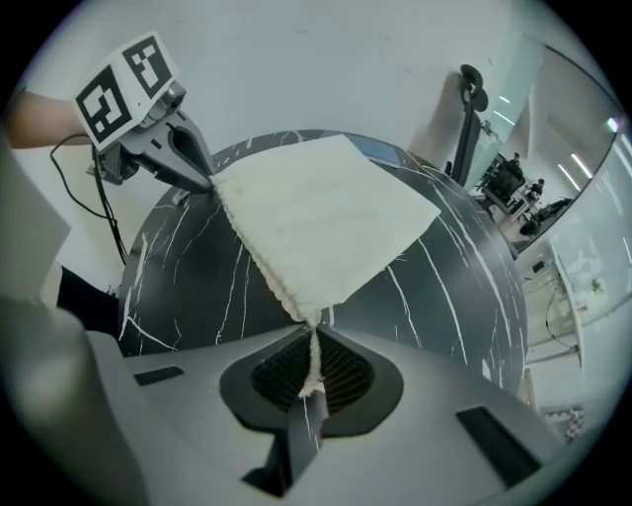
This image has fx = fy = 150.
What's the depth to point 242,189? Give it in centimetres. Format: JSON -> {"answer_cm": 18.2}
Can you tell me which is farther away, point 360,261 or point 241,189? Format: JSON -> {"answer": "point 241,189"}
Report the depth value at point 247,204. Give it in centimetres. Format: JSON -> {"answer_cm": 16.9}
What's the as-the-crow-flies distance from point 241,189 to point 341,205? Give it in centimetres. Format: JSON -> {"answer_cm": 13.6}
How far is point 327,307 away from point 401,293? Give it in centimetres. Format: JSON -> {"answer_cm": 8.2}
